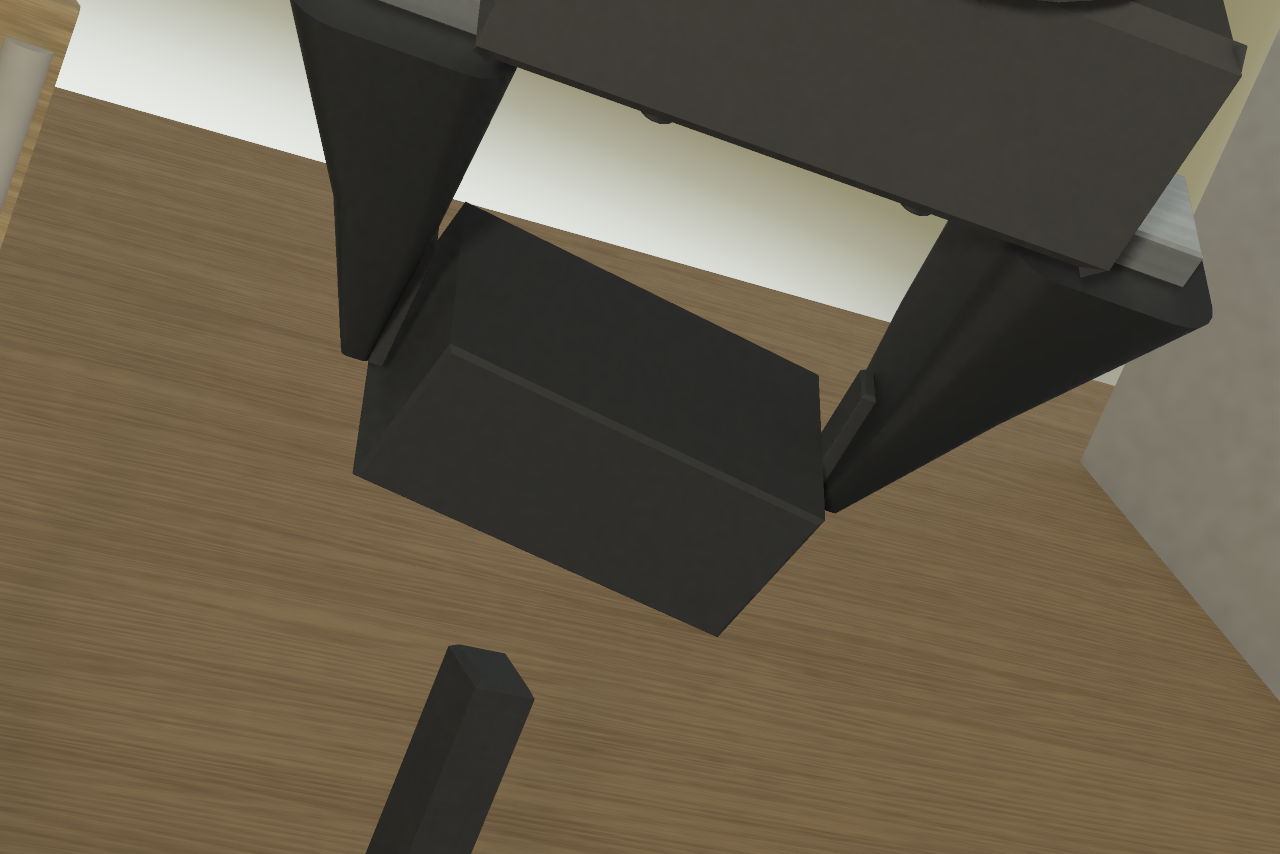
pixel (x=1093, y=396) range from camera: 5.87m.
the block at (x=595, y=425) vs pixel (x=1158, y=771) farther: Pixel (x=1158, y=771).
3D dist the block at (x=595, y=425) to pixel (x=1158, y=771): 3.50m.
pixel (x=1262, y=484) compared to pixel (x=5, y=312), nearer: Pixel (x=5, y=312).
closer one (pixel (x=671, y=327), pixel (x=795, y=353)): Pixel (x=671, y=327).
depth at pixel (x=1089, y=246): 0.33m.
